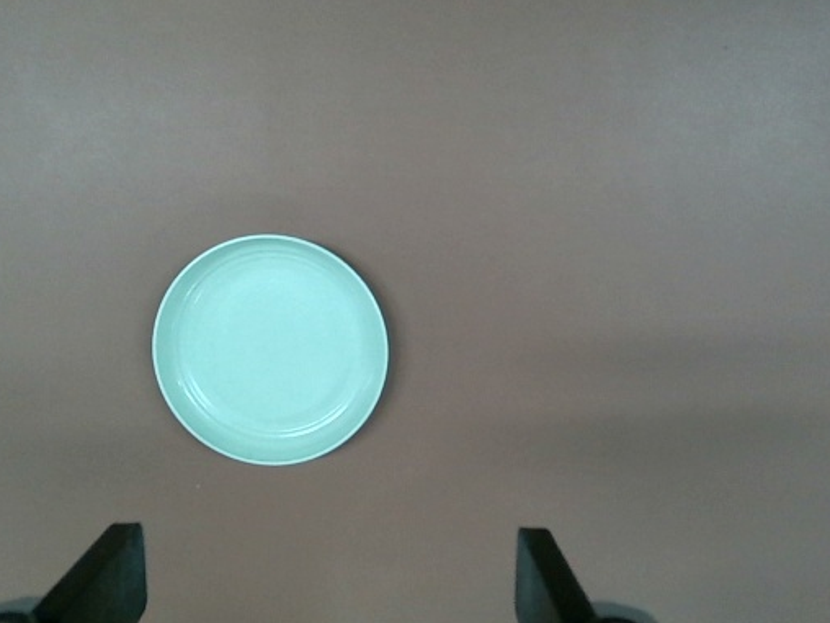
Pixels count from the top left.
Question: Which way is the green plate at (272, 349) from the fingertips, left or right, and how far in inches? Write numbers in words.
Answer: left by three inches

